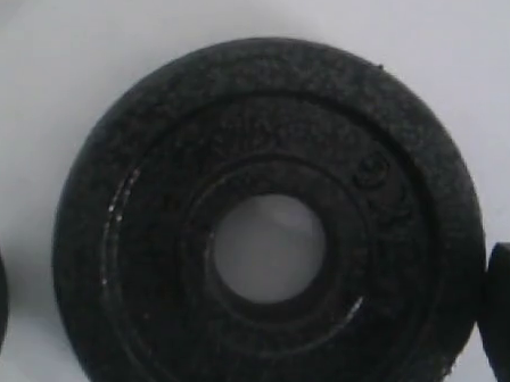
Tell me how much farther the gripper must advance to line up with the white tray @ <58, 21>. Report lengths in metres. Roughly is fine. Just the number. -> 0.03
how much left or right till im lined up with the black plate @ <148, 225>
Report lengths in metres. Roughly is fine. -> 0.02 left
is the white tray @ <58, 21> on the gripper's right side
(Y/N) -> N
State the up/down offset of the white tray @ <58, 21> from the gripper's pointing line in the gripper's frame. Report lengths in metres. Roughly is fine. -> 0.05 up
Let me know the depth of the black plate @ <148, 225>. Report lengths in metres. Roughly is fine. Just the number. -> 0.11
